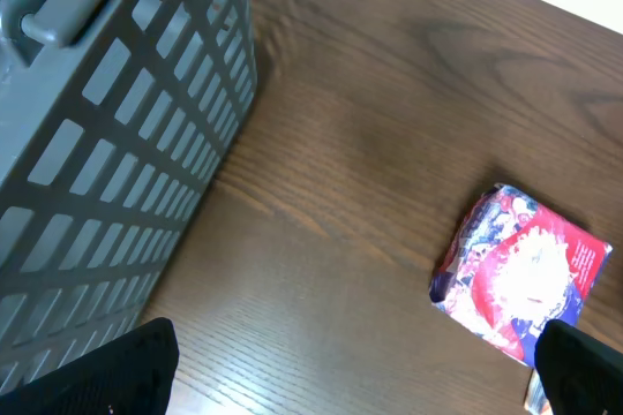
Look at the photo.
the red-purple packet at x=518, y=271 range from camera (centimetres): 32.2
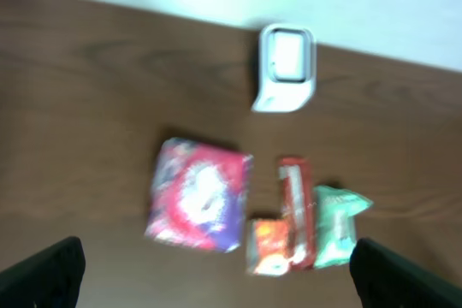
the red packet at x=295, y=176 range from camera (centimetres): 45.1
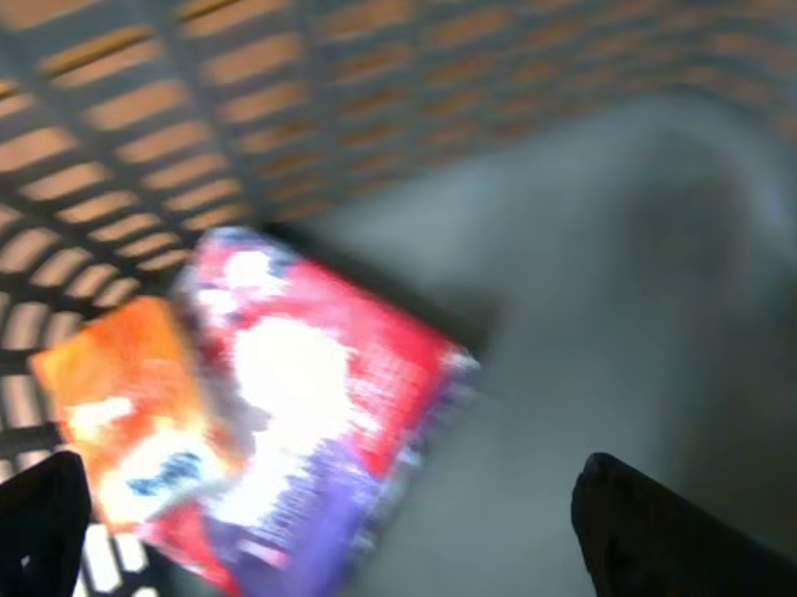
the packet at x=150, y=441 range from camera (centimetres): 20.5
